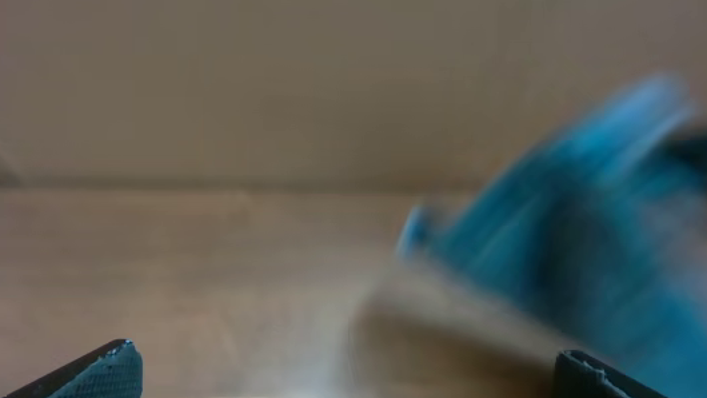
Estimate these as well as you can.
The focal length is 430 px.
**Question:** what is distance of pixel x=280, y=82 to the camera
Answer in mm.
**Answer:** Roughly 632 millimetres

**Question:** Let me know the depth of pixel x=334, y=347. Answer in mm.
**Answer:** Roughly 627 millimetres

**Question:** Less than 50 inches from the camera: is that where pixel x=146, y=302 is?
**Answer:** Yes

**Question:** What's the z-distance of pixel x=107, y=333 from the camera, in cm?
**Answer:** Roughly 59.8 centimetres

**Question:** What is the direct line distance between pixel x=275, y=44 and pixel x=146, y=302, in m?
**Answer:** Roughly 0.417 metres

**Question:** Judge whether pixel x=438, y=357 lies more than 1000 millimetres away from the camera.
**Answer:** No

